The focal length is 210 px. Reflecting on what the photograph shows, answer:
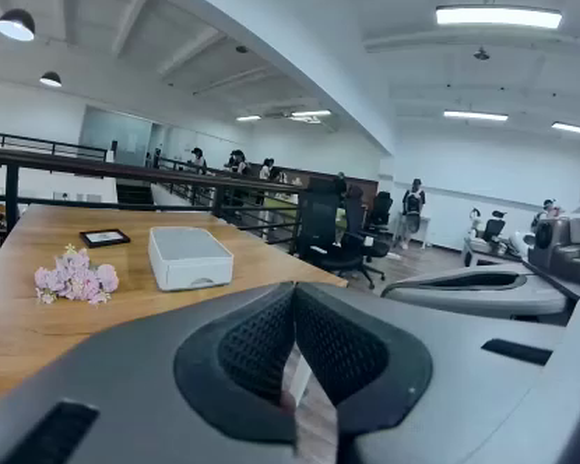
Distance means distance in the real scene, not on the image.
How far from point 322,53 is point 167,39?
11.371 feet

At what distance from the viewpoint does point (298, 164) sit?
6328 millimetres

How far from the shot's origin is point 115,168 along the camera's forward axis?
947 millimetres

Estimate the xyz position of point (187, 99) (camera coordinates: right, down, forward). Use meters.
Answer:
(-3.024, -3.705, 4.973)

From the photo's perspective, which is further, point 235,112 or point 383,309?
point 235,112

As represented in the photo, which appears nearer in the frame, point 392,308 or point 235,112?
point 392,308

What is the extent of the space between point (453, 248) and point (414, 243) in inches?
39.66

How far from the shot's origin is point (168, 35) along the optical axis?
2.63m

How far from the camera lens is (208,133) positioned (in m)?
5.48

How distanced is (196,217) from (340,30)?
3.08m

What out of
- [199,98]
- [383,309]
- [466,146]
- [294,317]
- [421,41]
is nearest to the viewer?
[383,309]

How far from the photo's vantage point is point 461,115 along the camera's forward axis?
3.29 m

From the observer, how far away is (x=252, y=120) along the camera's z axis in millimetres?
5896

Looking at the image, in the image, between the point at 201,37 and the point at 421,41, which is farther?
the point at 201,37

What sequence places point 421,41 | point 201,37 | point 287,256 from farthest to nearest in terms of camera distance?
point 201,37 → point 421,41 → point 287,256

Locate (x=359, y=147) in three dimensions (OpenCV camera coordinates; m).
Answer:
(2.014, -2.352, 5.493)

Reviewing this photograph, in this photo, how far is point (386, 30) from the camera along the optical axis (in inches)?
86.51

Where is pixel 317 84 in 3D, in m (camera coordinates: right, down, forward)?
(0.325, -1.658, 2.005)

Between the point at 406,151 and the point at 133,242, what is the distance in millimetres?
6089

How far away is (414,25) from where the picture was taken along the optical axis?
6.304 ft

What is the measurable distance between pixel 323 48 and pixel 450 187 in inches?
183.45

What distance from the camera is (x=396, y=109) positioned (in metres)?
4.59

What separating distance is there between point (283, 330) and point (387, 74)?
4995 mm
